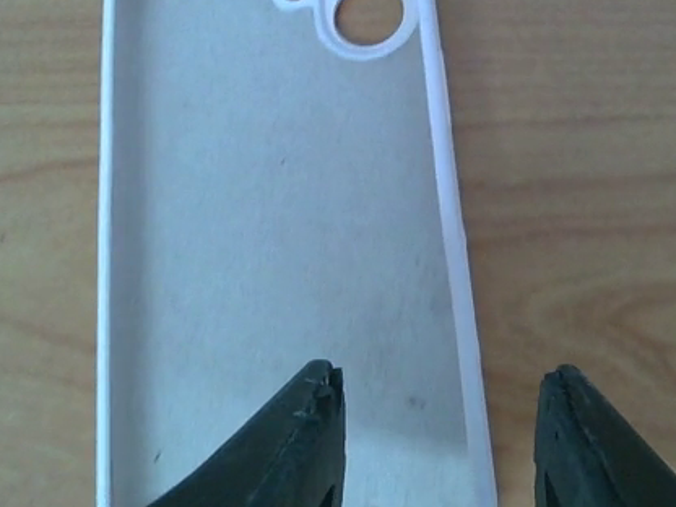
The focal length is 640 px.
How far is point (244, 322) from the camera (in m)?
0.13
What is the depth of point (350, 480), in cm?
12.0
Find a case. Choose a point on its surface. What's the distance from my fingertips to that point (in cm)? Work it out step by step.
Where the fingertips would meet: pixel (444, 387), depth: about 9.6 cm
Case: pixel (281, 231), depth: about 13.4 cm
Forward = object depth - fingertip depth = 13.4 - 9.6 = 3.8 cm
Right of the fingertips: about -3.4 cm
Down from the fingertips: about -2.0 cm
Straight-line distance = sqrt(forward^2 + right^2 + down^2) = sqrt(3.8^2 + (-3.4)^2 + (-2.0)^2) = 5.5 cm
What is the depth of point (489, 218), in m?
0.13
